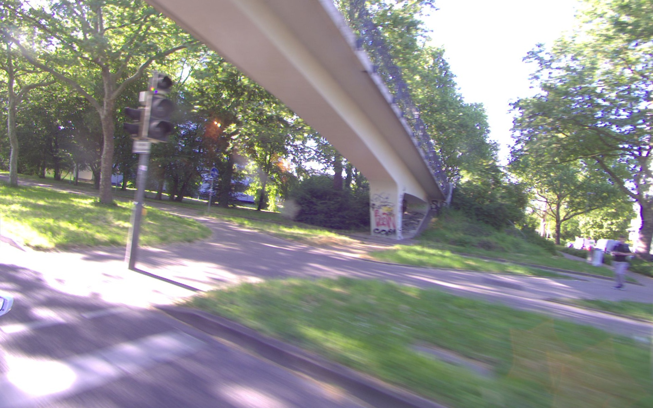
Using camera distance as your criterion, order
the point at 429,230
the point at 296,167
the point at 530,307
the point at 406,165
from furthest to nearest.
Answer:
the point at 296,167 → the point at 429,230 → the point at 406,165 → the point at 530,307

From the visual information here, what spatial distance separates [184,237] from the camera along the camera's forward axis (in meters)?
10.2

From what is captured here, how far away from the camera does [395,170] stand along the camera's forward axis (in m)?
16.8

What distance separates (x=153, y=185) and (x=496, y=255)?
1027 inches

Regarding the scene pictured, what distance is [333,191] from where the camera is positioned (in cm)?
2134

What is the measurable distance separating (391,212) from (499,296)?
10.9 meters

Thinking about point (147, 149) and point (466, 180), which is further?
point (466, 180)

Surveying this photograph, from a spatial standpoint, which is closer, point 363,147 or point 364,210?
point 363,147

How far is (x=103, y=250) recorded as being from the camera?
7.52 m

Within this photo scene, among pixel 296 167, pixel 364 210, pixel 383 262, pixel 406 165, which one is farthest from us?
pixel 296 167

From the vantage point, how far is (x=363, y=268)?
9.21m

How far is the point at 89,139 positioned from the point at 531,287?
39590mm

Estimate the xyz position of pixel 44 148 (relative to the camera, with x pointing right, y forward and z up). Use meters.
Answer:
(-32.65, 38.66, 7.18)

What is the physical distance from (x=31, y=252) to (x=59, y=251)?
0.44 meters

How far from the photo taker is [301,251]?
11064 mm

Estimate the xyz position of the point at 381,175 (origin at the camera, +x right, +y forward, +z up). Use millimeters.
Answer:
(2627, 16422, 1784)

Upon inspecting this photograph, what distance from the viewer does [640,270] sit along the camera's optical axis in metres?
21.3

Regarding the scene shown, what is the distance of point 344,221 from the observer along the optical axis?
21115mm

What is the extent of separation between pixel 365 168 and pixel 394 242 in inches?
177

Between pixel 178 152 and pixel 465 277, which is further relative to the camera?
pixel 178 152

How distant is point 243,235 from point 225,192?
15.4 metres

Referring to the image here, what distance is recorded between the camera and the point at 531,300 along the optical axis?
25.7 feet

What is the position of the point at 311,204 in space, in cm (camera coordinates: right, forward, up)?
(-114, 2275, 57)
